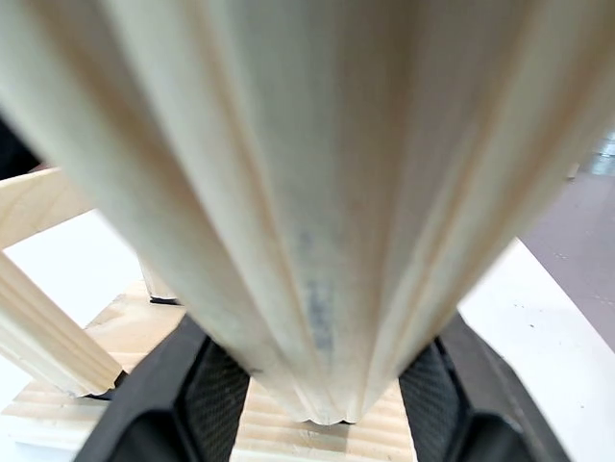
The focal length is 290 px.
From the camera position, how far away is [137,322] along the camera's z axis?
23.6cm

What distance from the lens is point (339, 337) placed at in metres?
0.062

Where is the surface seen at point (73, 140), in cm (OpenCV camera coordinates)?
(-3.2, -1.5, 3.8)

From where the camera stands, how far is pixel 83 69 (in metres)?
0.033

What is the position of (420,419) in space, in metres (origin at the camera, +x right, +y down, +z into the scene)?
(0.024, 0.038, 0.068)

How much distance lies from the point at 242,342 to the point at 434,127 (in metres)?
0.055

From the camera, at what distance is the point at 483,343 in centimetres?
6.4

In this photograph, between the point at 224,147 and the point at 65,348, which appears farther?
the point at 65,348

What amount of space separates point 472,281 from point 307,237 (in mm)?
37

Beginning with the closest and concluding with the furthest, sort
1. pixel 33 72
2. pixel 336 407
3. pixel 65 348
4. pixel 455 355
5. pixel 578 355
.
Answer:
pixel 33 72 → pixel 455 355 → pixel 336 407 → pixel 65 348 → pixel 578 355

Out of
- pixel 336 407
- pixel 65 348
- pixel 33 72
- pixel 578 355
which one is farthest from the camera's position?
pixel 578 355

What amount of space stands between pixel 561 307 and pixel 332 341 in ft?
1.193

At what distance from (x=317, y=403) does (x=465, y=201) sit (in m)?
0.071

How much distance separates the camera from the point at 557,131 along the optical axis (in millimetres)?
41

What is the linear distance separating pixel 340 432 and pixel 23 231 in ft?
0.647

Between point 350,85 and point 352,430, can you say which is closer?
point 350,85

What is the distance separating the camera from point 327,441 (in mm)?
151

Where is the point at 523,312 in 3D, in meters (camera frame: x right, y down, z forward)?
(0.214, 0.061, 0.304)

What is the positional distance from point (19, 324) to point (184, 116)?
152mm

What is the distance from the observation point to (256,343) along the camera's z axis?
65 millimetres

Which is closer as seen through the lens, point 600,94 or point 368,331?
point 600,94

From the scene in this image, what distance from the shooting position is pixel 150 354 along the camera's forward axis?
6.2 cm

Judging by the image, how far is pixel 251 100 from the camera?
0.037 metres
